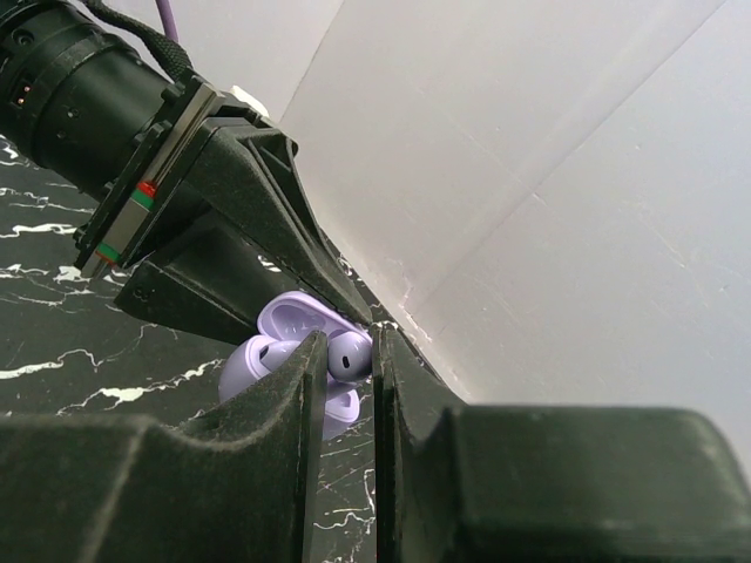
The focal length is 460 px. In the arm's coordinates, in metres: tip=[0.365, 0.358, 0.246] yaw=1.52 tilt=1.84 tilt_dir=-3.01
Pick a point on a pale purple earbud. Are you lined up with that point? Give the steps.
Pale purple earbud: at (349, 353)
Going straight down, the gripper lands at: (349, 340)
Error right in the picture: about 0.001 m
Error up in the picture: about -0.004 m
Picture right, in the arm's axes = (cos(yaw), sin(yaw)) = (cos(1.52), sin(1.52)) = (0.051, 0.999)
Picture up, in the arm's axes = (-sin(yaw), cos(yaw)) = (-0.999, 0.051)
Move = error right * picture right + error up * picture up = 0.001 * (0.051, 0.999) + (-0.004) * (-0.999, 0.051) = (0.004, 0.001) m
Target = tip + move = (0.365, 0.358) + (0.004, 0.001) = (0.369, 0.359) m
Length of the move = sqrt(0.004^2 + 0.001^2) = 0.004 m
Lined up (within 0.02 m)? 0.004 < 0.02, so yes
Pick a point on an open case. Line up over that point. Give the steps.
Open case: at (241, 371)
Going straight down, the gripper lands at: (349, 340)
Error right in the picture: about -0.026 m
Error up in the picture: about -0.009 m
Picture right, in the arm's axes = (cos(yaw), sin(yaw)) = (cos(1.52), sin(1.52)) = (0.051, 0.999)
Picture up, in the arm's axes = (-sin(yaw), cos(yaw)) = (-0.999, 0.051)
Move = error right * picture right + error up * picture up = -0.026 * (0.051, 0.999) + (-0.009) * (-0.999, 0.051) = (0.008, -0.026) m
Target = tip + move = (0.365, 0.358) + (0.008, -0.026) = (0.373, 0.332) m
Length of the move = sqrt(0.008^2 + (-0.026)^2) = 0.027 m
Lined up before the move (within 0.02 m)? 0.027 >= 0.02, so no
